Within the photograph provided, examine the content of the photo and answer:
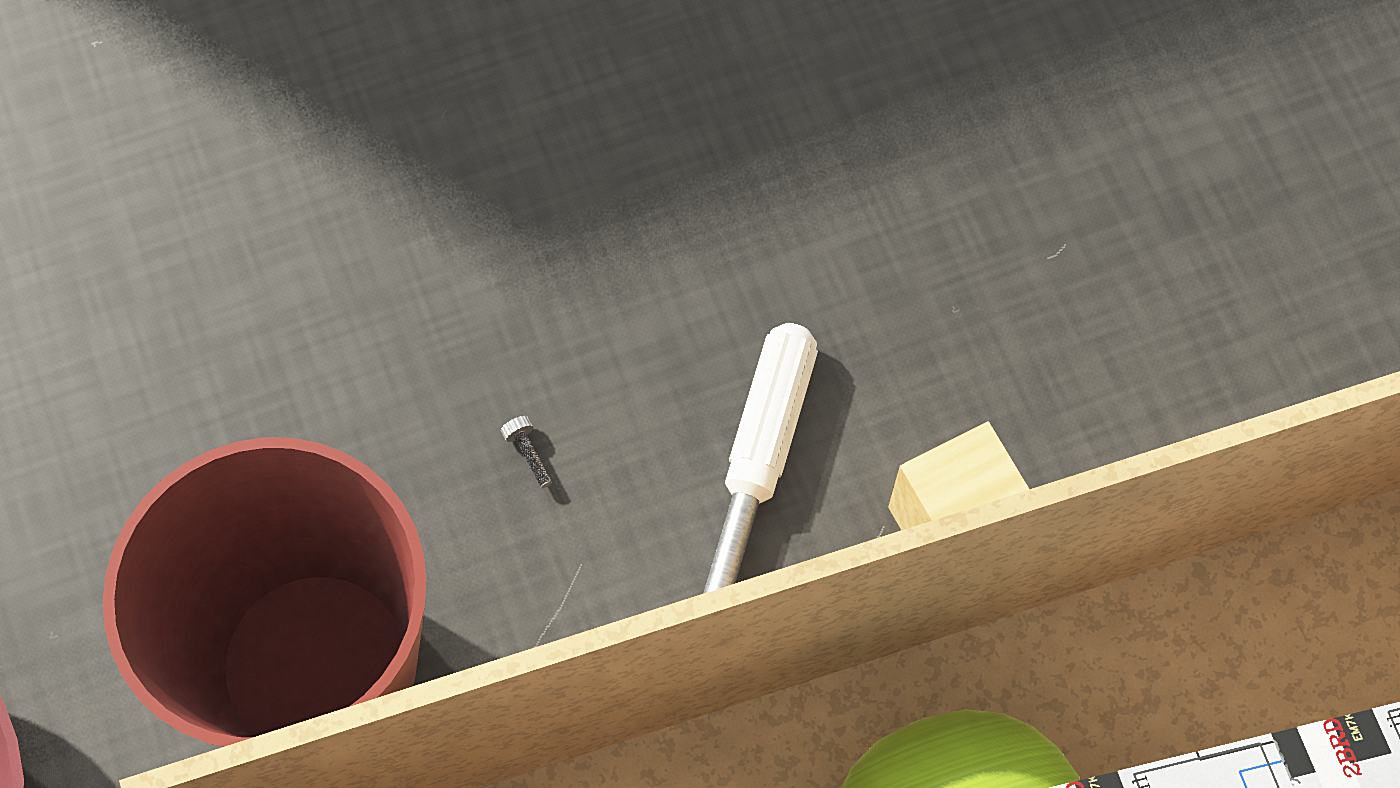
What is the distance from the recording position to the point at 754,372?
2.289 ft

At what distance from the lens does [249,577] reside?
65.4 centimetres

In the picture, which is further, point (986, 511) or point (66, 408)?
point (66, 408)

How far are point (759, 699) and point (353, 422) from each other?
6.07 inches

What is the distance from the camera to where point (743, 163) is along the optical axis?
2.373 ft

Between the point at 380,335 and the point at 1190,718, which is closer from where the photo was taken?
the point at 1190,718

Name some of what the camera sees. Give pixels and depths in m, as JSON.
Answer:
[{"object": "screwdriver", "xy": [763, 441], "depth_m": 0.673}]

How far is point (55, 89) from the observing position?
73.2cm

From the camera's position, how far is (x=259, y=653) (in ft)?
2.170

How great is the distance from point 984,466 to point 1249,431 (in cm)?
9.9

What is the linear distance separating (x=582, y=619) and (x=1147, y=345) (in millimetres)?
199

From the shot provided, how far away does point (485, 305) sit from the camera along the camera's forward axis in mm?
705

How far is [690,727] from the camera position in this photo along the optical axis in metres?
0.655

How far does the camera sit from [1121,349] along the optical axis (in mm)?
701

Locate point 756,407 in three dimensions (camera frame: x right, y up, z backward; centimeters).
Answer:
(1.7, -0.4, -67.8)

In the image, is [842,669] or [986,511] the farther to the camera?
[842,669]

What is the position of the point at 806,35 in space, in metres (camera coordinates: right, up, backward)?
(0.036, 0.120, -0.740)

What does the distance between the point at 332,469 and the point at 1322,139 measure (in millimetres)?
346
